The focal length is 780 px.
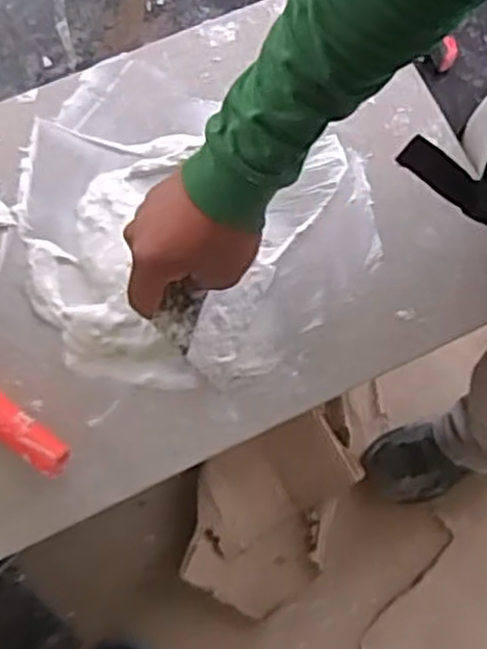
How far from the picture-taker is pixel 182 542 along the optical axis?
1.419 m

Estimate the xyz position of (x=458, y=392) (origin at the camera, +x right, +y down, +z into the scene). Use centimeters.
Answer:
(37.5, 11.0, 137.7)

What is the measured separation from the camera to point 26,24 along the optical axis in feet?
2.292

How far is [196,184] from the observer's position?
0.493 metres

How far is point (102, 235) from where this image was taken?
0.641 meters

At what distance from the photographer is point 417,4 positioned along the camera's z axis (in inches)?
15.79

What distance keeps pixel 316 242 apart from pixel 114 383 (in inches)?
7.74

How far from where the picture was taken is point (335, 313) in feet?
2.081

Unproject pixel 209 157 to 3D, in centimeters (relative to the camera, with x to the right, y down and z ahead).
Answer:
(-2.1, -10.8, 48.4)

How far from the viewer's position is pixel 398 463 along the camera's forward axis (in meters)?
1.366

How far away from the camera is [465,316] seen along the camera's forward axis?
631 millimetres

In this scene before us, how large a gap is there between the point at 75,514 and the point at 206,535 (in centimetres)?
75.5

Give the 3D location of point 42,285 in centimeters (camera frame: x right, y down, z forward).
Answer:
(-16.2, -3.6, 64.0)

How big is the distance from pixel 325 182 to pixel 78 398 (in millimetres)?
266

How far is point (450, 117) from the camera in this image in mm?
659
